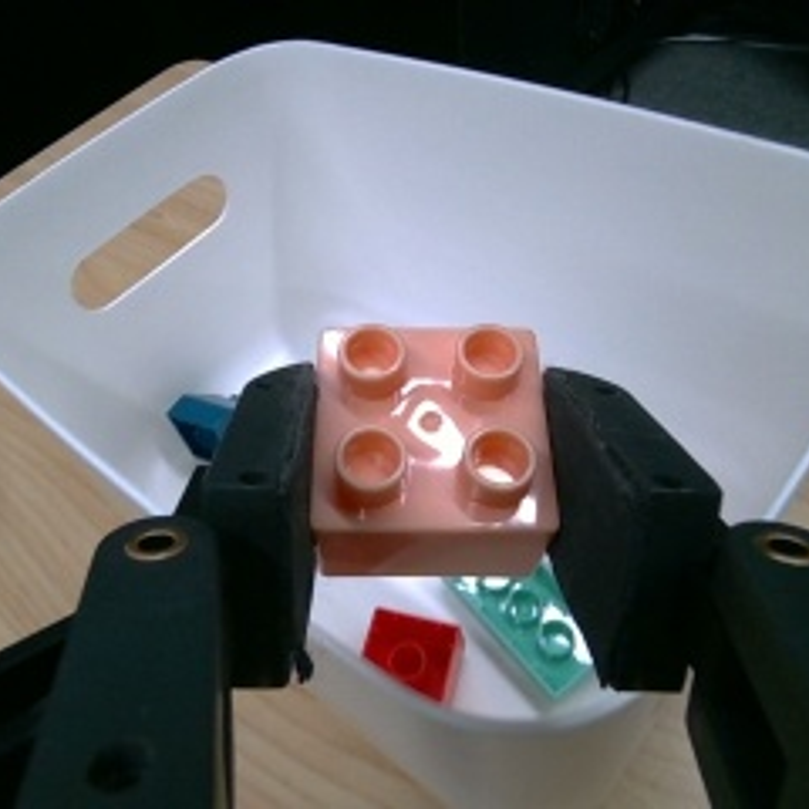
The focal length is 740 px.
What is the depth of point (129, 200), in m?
0.295
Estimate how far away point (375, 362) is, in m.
0.112
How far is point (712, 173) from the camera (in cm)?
21.7
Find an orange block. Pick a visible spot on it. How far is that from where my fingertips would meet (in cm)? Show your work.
Where the fingertips would meet: pixel (427, 446), depth ≈ 11.2 cm
Orange block: pixel (433, 466), depth ≈ 9.9 cm
Ahead = object depth − fingertip depth = 9.9 − 11.2 = -1.3 cm
Right of the fingertips ≈ 0.0 cm
Down from the fingertips ≈ 0.2 cm
Total distance = √(ahead² + right² + down²) = √((-1.3)² + 0.0² + 0.2²) = 1.3 cm
